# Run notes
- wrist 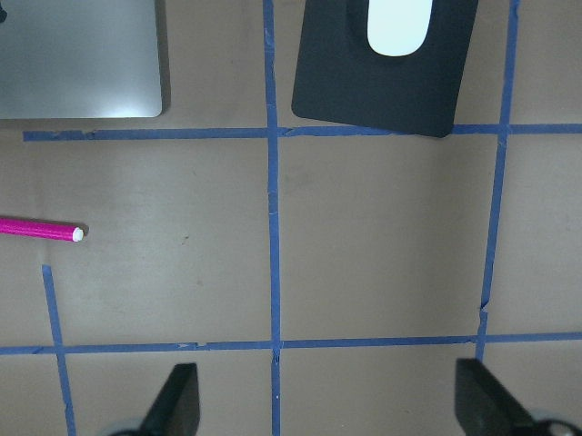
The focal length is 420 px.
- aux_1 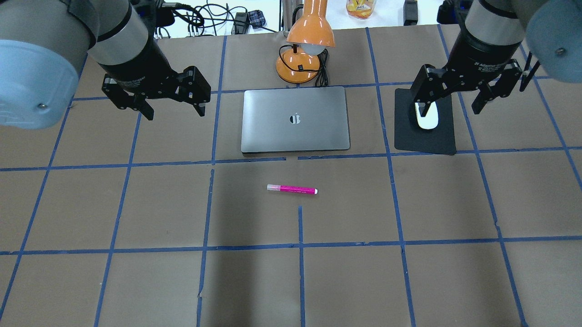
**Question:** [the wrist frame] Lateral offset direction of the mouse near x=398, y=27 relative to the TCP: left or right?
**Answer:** right

